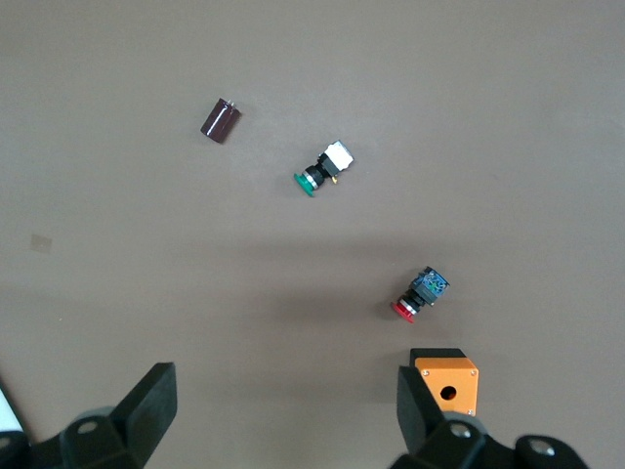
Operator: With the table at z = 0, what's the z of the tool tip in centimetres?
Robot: 37.8 cm
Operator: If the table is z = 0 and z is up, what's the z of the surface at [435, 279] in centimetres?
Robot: 2.6 cm
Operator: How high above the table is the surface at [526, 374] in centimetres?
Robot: 0.0 cm
